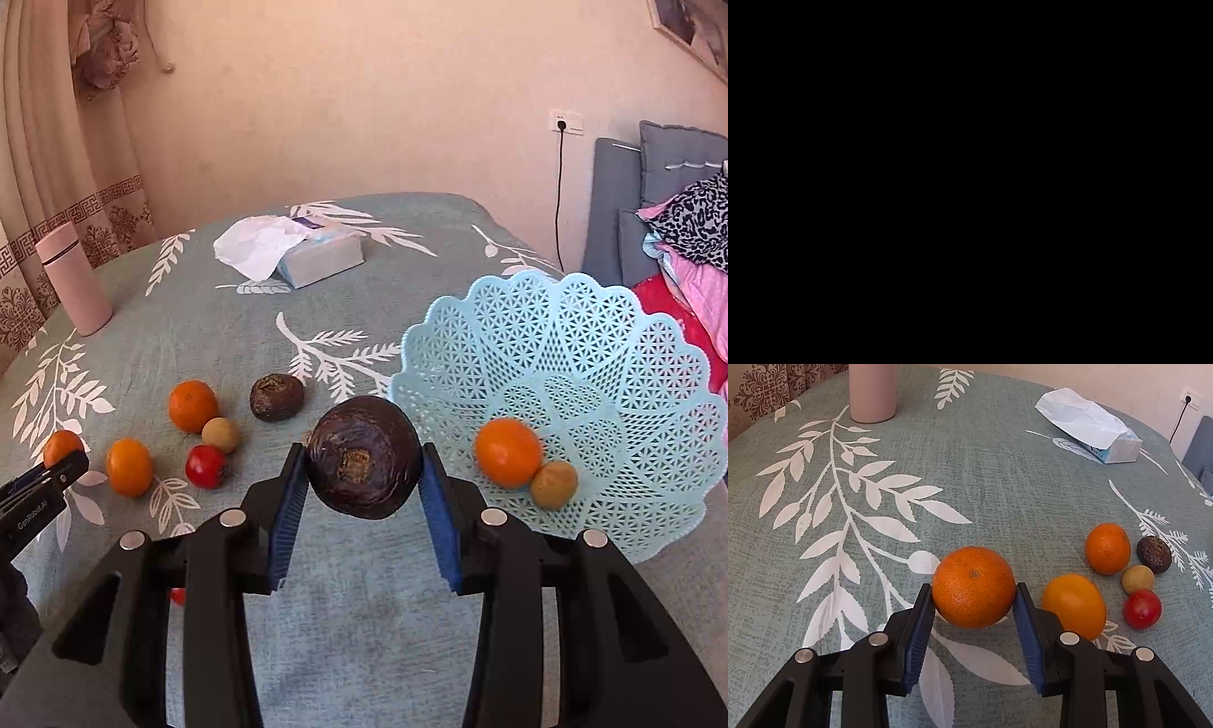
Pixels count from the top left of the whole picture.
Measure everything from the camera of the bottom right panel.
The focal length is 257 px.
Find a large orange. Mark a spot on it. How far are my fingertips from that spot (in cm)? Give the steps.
Where the fingertips would meet: at (972, 591), depth ≈ 13.1 cm
Large orange: at (973, 586), depth ≈ 10.3 cm
Forward = object depth − fingertip depth = 10.3 − 13.1 = -2.8 cm
Right of the fingertips ≈ 0.0 cm
Down from the fingertips ≈ -1.0 cm
Total distance = √(forward² + right² + down²) = √((-2.8)² + 0.0² + (-1.0)²) = 3.0 cm
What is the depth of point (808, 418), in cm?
27.1
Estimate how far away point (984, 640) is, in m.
0.133
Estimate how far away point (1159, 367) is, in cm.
81.4
